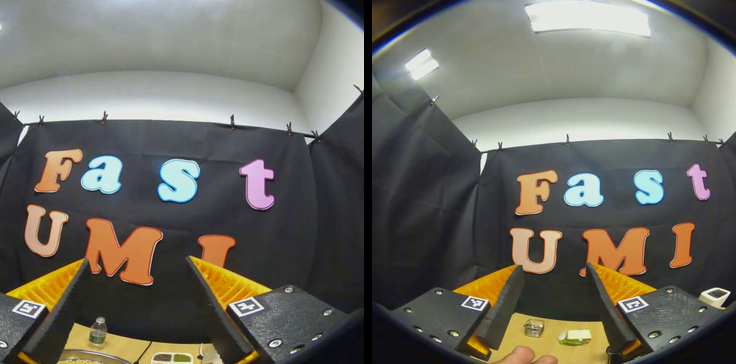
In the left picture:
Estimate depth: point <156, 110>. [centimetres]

Relative to the camera, point <156, 110> sits at a depth of 196.4 centimetres.

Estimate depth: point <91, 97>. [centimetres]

Relative to the camera, point <91, 97> sits at a depth of 198.6 centimetres.

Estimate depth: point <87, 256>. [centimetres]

Relative to the camera, point <87, 256> sits at a depth of 77.6 centimetres.

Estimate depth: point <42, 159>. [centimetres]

Relative to the camera, point <42, 159> sits at a depth of 101.4 centimetres.

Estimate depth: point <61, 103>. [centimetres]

Relative to the camera, point <61, 103> sits at a depth of 193.3 centimetres.

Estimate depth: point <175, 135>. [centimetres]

Relative to the camera, point <175, 135> sits at a depth of 110.8 centimetres.

